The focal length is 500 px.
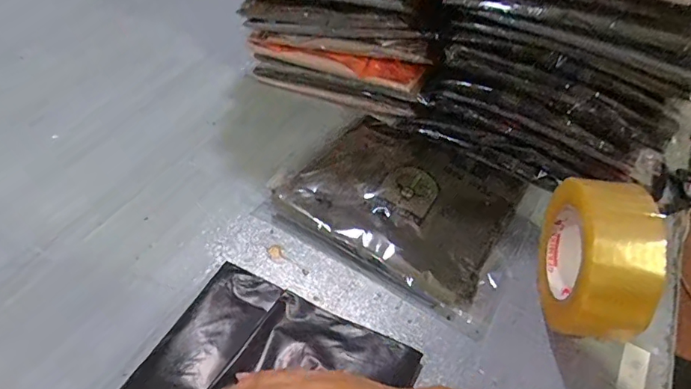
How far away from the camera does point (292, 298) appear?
1.440ft

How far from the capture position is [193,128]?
1.968 ft

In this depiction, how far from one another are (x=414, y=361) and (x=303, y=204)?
189 millimetres

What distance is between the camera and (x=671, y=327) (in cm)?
44.2

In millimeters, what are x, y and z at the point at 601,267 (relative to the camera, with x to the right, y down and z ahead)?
(182, 52, 353)

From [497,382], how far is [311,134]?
35.1 cm

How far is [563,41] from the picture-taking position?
46.5cm

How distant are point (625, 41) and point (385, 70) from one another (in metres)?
0.249

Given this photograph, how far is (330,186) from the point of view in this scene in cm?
52.0

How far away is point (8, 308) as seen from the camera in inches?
16.73

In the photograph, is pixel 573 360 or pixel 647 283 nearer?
pixel 647 283

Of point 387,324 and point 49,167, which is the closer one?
point 387,324

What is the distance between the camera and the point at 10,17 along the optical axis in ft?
3.135

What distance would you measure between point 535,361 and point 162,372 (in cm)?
30.0

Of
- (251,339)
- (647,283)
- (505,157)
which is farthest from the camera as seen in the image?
(505,157)

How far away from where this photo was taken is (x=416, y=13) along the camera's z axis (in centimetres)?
52.5

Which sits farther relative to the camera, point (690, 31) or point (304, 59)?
point (304, 59)

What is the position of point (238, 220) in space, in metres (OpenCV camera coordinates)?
(-0.109, 0.026, 0.505)

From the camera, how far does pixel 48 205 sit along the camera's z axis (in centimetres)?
51.6

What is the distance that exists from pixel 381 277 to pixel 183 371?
0.609 ft

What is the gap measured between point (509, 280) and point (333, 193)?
19.1 centimetres

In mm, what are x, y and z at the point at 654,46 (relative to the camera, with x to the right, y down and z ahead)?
(269, -129, 433)

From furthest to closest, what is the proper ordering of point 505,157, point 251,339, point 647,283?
point 505,157 > point 251,339 > point 647,283
